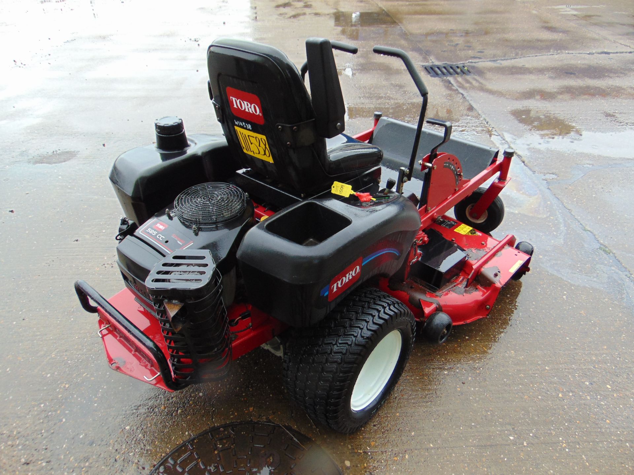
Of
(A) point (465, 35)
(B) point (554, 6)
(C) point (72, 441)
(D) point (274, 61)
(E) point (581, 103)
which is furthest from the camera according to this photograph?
(B) point (554, 6)

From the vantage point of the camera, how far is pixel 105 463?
2018 millimetres

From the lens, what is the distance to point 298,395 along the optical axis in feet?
6.25

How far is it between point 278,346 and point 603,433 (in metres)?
1.64

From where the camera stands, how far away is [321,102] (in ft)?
6.04

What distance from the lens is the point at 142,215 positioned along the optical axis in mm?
2260

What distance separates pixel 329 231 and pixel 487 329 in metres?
1.38

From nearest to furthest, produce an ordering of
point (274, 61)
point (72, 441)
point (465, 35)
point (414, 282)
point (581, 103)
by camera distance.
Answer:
1. point (274, 61)
2. point (72, 441)
3. point (414, 282)
4. point (581, 103)
5. point (465, 35)

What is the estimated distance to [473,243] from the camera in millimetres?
2926

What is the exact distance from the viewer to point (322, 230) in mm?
1961

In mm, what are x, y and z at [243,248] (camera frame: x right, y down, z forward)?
(-281, 42, 1696)

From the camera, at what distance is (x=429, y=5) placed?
33.5 feet

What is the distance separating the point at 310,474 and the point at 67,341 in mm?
1621

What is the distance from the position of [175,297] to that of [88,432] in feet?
4.00

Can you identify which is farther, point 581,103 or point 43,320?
point 581,103

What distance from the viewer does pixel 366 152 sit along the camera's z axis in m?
2.31

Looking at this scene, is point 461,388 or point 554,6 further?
point 554,6

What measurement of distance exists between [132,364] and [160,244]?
541mm

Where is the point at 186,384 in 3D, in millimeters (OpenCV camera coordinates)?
(-508, 574, 1723)

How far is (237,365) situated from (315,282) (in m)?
1.11

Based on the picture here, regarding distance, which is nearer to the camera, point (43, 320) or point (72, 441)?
point (72, 441)

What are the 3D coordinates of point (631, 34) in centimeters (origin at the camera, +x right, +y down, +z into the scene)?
(589, -382, 828)

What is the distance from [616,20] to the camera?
30.0 ft
